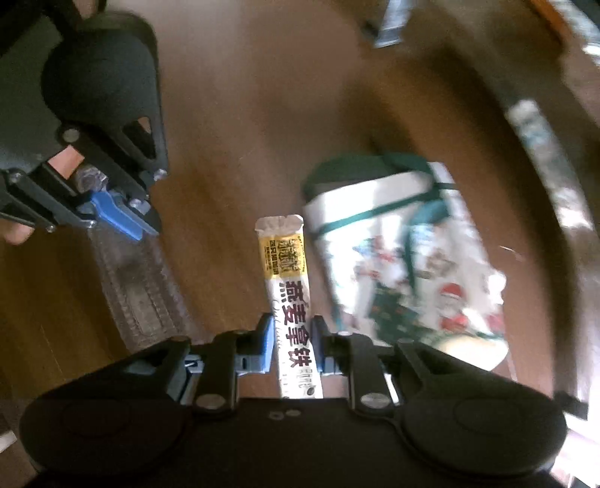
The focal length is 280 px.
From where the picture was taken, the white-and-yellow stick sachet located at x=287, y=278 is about 14.2cm away.
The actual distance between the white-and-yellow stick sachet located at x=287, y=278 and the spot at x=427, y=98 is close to 26.3cm.
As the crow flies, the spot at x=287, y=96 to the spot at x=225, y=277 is 18.4cm.
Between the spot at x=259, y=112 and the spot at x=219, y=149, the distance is 5.3cm.
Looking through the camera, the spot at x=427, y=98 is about 24.9cm away.
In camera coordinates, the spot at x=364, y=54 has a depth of 25.2cm.
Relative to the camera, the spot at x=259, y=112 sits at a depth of 24.2cm.
